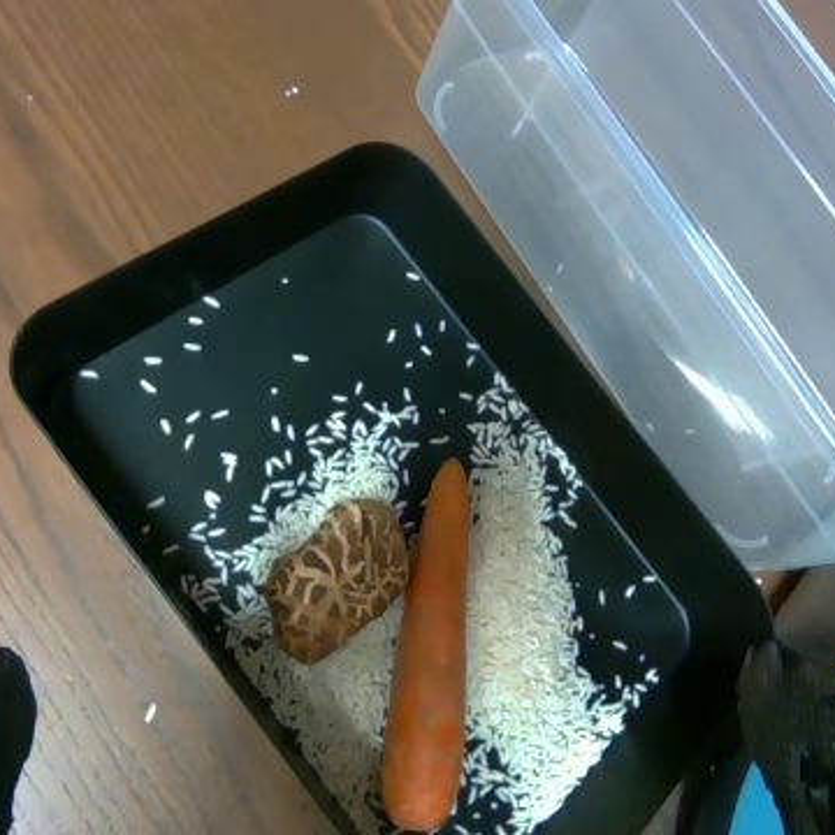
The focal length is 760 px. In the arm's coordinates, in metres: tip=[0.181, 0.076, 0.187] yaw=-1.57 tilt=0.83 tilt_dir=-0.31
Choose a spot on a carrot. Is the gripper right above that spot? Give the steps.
Carrot: pixel (427, 687)
Where the gripper would land: (215, 673)
Gap right in the image ≈ 0.073 m
Gap up in the image ≈ -0.004 m
Image right, in the arm's axes = (cos(yaw), sin(yaw)) = (cos(-1.57), sin(-1.57)) = (0.001, -1.000)
Image up, in the arm's axes = (-sin(yaw), cos(yaw)) = (1.000, 0.001)
Move = gap right · image right + gap up · image up = 0.073 · (0.001, -1.000) + (-0.004) · (1.000, 0.001) = (-0.004, -0.073) m
Target = tip + move = (0.181, 0.076) + (-0.004, -0.073) = (0.177, 0.003) m
Distance to move = √((-0.004)² + (-0.073)²) = 0.073 m
Lined up (within 0.02 m)? 0.073 ≥ 0.02, so no
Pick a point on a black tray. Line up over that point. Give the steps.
Black tray: pixel (362, 223)
Where the gripper would land: (215, 673)
Gap right in the image ≈ 0.052 m
Gap up in the image ≈ 0.196 m
Image right, in the arm's axes = (cos(yaw), sin(yaw)) = (cos(-1.57), sin(-1.57)) = (0.001, -1.000)
Image up, in the arm's axes = (-sin(yaw), cos(yaw)) = (1.000, 0.001)
Move = gap right · image right + gap up · image up = 0.052 · (0.001, -1.000) + 0.196 · (1.000, 0.001) = (0.196, -0.052) m
Target = tip + move = (0.181, 0.076) + (0.196, -0.052) = (0.377, 0.024) m
Distance to move = √(0.196² + (-0.052)²) = 0.203 m
Lined up already (within 0.02 m)? 0.203 ≥ 0.02, so no
